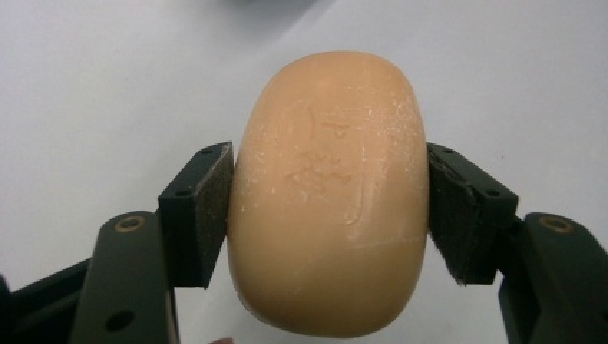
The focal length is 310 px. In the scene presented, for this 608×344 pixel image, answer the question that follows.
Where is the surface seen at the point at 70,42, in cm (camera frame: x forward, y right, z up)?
(20.9, -15.8, 8.8)

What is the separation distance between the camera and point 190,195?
72mm

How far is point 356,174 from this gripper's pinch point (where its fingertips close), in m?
0.030

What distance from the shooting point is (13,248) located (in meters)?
0.179

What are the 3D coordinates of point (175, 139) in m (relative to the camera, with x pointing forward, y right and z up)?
(0.195, -0.081, 0.020)

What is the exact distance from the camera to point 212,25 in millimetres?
213

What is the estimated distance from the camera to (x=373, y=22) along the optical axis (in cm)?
21.4

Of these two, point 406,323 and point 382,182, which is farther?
point 406,323

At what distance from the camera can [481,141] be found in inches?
7.79

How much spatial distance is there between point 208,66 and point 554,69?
0.232 meters

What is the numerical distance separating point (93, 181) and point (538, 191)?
0.898 feet

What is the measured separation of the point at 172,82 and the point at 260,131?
14.2cm

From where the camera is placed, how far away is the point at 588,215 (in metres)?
0.188

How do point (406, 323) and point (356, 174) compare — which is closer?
point (356, 174)

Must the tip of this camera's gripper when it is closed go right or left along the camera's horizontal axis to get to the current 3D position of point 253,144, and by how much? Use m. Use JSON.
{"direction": "left", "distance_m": 0.020}

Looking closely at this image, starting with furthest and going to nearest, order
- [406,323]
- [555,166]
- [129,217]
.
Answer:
[555,166] → [406,323] → [129,217]

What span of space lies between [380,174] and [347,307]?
0.034 meters

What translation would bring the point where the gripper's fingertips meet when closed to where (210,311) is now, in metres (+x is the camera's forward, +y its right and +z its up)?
(0.067, -0.058, -0.083)

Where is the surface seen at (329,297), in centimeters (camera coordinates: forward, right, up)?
(7.6, 0.6, -3.1)

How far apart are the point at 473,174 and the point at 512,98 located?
161 millimetres

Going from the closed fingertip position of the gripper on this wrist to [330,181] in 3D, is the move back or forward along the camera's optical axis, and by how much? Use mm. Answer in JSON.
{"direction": "back", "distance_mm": 29}

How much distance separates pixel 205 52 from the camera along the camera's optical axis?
208 mm

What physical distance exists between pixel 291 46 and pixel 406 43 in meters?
0.078

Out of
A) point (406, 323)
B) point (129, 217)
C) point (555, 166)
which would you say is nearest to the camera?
point (129, 217)

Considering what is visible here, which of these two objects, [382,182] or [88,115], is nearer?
[382,182]

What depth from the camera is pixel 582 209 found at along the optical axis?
0.189 metres

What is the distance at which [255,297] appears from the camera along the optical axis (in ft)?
0.271
